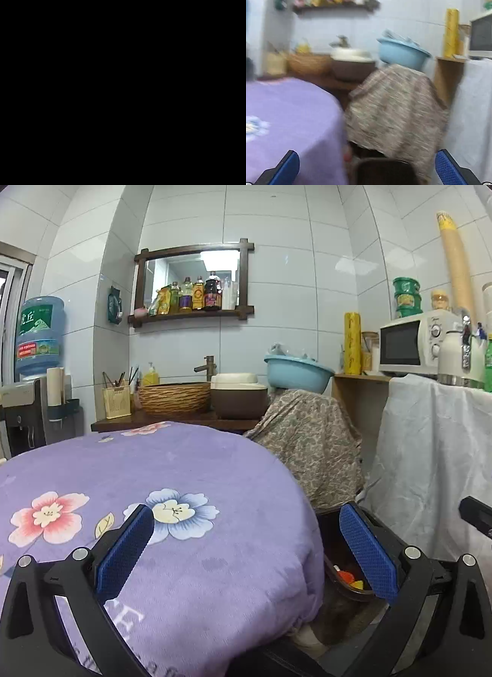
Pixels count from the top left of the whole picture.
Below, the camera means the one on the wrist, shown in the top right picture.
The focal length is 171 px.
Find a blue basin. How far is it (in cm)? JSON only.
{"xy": [403, 52], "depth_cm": 91.0}
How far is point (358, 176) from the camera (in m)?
0.534
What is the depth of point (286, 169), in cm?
9.0
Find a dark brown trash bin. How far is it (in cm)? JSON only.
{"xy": [367, 174], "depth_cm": 55.8}
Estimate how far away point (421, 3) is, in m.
1.143
